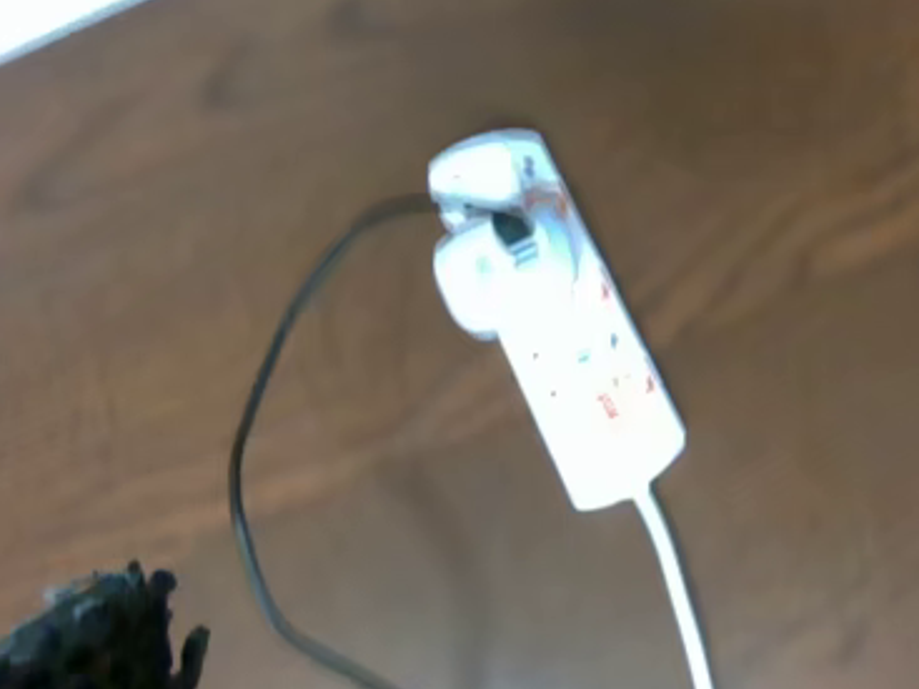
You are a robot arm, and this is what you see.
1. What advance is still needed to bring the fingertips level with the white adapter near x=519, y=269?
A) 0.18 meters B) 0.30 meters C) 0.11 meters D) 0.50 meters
B
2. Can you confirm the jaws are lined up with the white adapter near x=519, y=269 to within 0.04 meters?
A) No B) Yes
A
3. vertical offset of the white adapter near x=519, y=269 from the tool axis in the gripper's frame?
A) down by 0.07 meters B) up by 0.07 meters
A
